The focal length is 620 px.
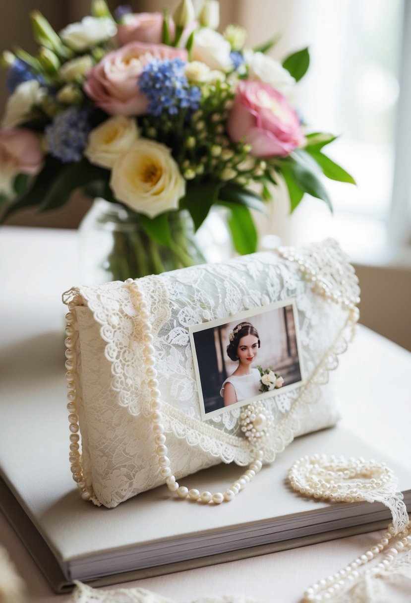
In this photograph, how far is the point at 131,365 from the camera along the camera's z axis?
62 cm

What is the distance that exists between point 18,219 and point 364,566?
2.15m

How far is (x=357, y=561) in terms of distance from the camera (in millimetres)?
599

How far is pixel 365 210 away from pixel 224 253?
3.73 ft

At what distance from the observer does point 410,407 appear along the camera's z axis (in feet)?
3.05

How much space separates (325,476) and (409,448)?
164 mm

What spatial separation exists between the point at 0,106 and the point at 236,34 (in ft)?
5.16

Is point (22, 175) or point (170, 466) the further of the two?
point (22, 175)

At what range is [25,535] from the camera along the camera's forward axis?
635mm

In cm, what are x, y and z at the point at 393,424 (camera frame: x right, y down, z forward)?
(27, 17, 88)

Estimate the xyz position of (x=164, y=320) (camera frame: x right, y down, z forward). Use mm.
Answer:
(-42, 19, 642)

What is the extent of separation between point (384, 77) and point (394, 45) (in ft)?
0.31

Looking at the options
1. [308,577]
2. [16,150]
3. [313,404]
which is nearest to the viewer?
[308,577]

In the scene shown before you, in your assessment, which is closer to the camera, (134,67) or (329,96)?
(134,67)

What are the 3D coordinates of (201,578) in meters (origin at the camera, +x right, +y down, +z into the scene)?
(0.00, 0.26, 0.58)

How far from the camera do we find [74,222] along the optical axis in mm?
2480

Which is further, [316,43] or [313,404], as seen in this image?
[316,43]

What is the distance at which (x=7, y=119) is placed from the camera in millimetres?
1021

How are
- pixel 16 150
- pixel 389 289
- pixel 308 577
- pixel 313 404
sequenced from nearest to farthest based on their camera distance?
1. pixel 308 577
2. pixel 313 404
3. pixel 16 150
4. pixel 389 289

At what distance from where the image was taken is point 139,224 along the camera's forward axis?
977mm

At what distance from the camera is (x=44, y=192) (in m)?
1.00

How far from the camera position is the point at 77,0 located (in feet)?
7.27

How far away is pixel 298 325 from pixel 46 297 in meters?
0.72
